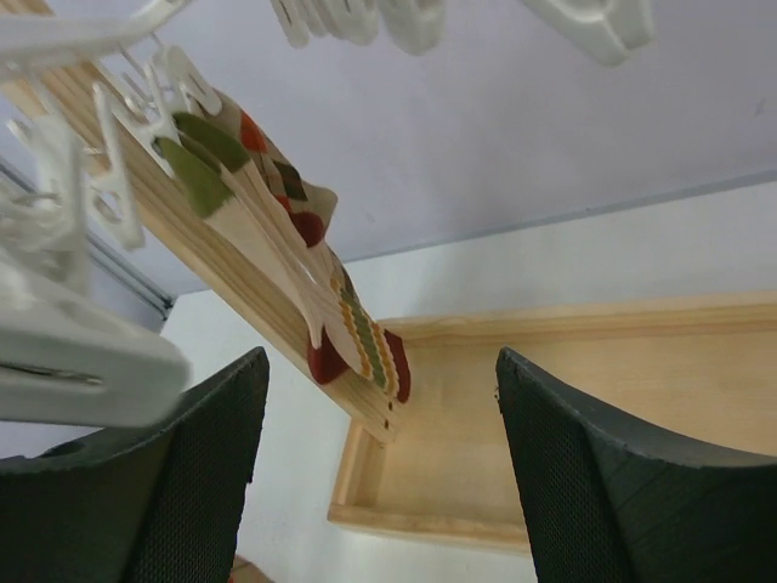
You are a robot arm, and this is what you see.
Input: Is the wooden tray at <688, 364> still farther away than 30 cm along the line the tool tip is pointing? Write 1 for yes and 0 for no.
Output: 0
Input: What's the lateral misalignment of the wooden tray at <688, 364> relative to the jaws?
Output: right: 0.298 m
